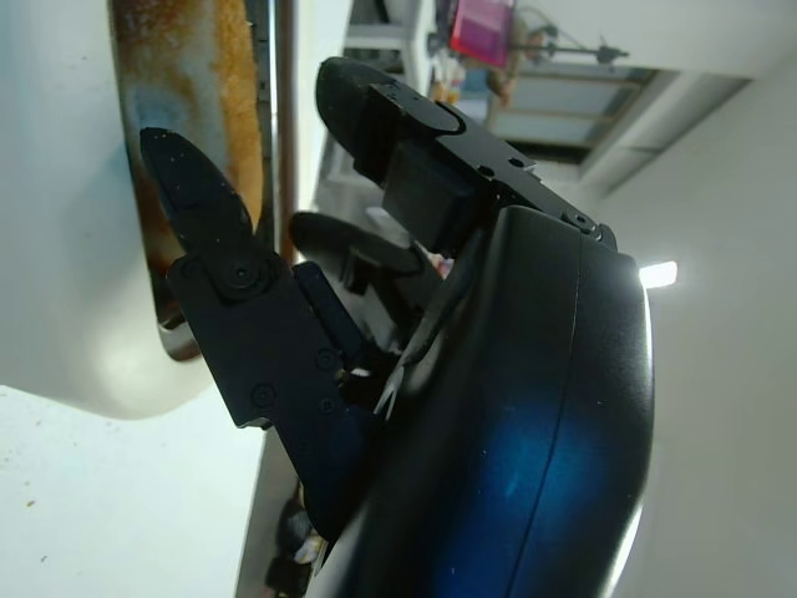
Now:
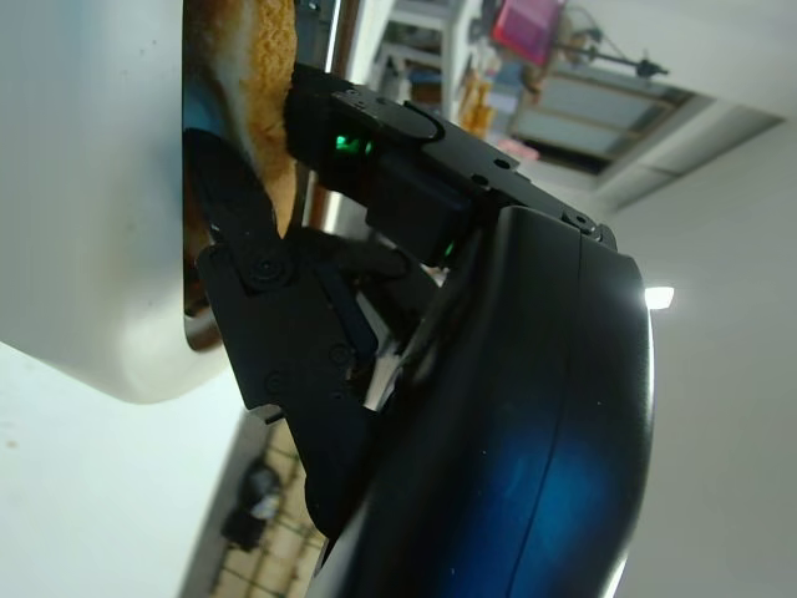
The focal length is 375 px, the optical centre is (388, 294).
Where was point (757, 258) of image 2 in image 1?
[754, 217]
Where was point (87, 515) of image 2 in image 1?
[120, 571]
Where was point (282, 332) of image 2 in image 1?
moved
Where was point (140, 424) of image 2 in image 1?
[160, 472]
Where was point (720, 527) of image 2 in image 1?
[773, 495]
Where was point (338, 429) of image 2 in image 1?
moved
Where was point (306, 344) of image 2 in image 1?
moved
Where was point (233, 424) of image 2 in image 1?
[255, 462]
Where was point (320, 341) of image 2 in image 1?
moved
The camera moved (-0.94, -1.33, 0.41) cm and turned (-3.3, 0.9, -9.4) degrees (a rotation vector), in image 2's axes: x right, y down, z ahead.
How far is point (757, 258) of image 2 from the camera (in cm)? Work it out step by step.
Match in image 1: (754, 217)
Lens distortion: too large to triangulate
Estimated depth ≈ 269.6 cm
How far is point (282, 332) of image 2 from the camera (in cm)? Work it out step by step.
Match in image 1: it moved, so can't triangulate
Estimated depth ≈ 7.6 cm
